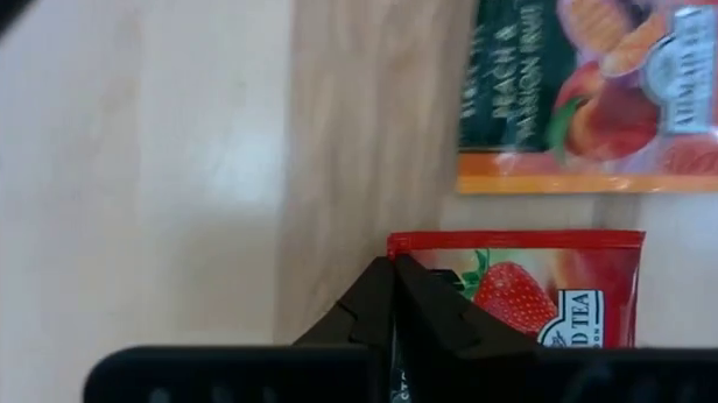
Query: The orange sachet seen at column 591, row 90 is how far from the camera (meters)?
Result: The orange sachet seen at column 591, row 90 sits about 0.10 meters away.
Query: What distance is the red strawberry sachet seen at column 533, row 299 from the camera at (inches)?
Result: Depth: 4 inches.
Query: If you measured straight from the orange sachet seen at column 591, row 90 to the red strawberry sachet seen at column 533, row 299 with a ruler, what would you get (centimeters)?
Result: I get 6 centimeters.
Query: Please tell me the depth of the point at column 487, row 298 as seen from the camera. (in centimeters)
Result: Roughly 11 centimeters from the viewpoint.
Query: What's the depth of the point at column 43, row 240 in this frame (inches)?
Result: Maybe 4 inches.
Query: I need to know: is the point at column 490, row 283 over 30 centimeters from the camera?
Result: No
